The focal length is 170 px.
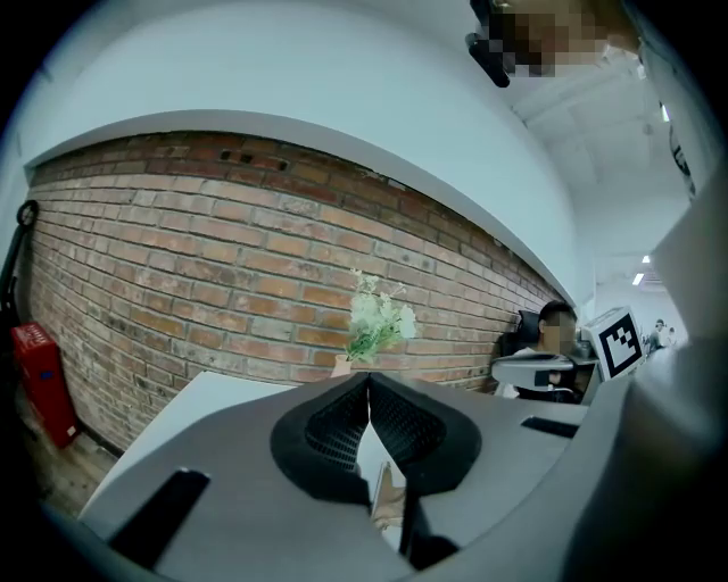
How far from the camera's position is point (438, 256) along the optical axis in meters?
0.59

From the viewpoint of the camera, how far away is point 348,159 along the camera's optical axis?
1.412 feet

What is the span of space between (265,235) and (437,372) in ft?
2.46

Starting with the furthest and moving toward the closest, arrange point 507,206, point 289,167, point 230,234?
point 507,206 > point 289,167 > point 230,234

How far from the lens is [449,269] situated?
61.4 centimetres

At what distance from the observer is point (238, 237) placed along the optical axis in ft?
1.25

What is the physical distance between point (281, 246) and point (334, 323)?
0.26m

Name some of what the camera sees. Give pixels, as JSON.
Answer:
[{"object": "clip", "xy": [391, 496]}]

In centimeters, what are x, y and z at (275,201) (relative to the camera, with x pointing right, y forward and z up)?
(-24.3, 41.0, 24.0)

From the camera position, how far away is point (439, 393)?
0.221ft

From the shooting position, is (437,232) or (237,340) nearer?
(237,340)

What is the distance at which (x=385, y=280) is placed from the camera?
524 mm

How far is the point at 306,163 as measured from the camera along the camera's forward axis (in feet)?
1.41

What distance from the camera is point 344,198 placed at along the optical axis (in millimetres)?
474

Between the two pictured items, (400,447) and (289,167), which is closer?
(400,447)

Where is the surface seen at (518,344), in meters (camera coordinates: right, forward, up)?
(0.832, 0.725, -0.303)

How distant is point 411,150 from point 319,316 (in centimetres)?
52.5

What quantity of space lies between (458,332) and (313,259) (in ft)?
2.02
